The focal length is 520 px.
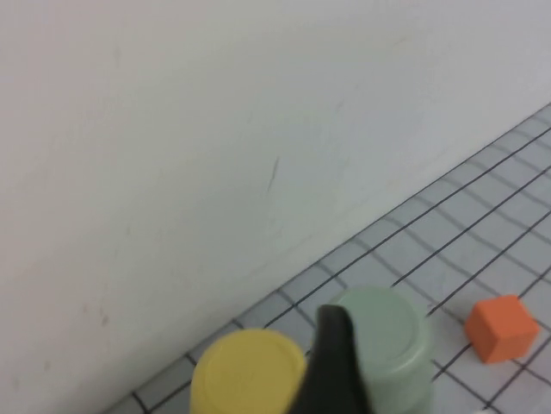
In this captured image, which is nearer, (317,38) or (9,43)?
(9,43)

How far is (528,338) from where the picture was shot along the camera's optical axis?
0.42 meters

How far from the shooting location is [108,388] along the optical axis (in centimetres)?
40.7

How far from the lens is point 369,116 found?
45.0 cm

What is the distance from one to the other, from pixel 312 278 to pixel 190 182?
0.712ft

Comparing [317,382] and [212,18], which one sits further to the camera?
[212,18]

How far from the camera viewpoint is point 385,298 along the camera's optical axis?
0.31 meters

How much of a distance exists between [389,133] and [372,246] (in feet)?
0.43

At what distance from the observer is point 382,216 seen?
1.910 feet

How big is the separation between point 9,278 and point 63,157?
77 mm

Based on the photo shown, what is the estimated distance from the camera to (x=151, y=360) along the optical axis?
0.42 metres

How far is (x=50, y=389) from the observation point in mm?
367

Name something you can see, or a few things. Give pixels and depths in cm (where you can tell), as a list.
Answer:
- green cup (384, 344): 28.7 cm
- yellow cup (249, 376)

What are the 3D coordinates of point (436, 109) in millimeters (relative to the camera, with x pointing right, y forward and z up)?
(159, 527, 103)

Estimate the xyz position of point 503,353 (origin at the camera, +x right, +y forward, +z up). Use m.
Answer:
(0.185, 0.433, -0.116)

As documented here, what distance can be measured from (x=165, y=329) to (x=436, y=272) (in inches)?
10.88

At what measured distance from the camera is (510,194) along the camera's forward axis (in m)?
0.63

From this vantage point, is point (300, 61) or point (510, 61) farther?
point (510, 61)
